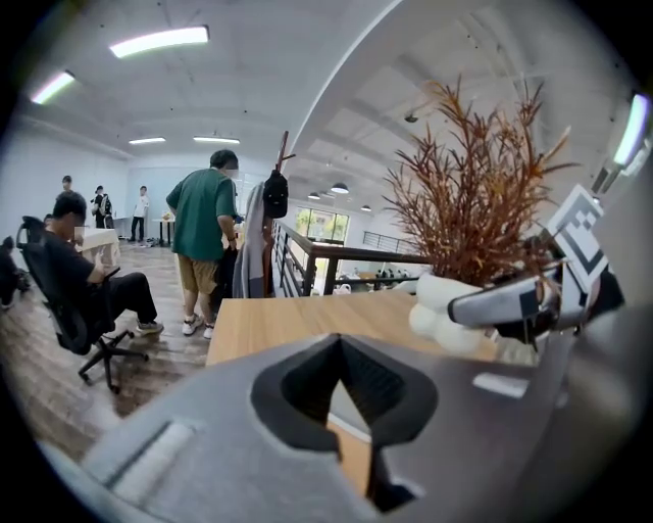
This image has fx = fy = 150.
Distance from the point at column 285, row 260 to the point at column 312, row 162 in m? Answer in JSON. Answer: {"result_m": 4.8}
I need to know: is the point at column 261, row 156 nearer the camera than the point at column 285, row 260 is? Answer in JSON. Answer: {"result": false}
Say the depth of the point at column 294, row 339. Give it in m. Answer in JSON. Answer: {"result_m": 0.5}
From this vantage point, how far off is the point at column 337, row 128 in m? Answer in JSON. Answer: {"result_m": 3.3}
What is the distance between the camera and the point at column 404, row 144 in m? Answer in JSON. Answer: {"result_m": 3.5}
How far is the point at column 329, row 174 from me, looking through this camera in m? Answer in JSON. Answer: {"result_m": 5.9}
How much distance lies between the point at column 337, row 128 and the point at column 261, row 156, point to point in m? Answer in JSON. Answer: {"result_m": 2.5}
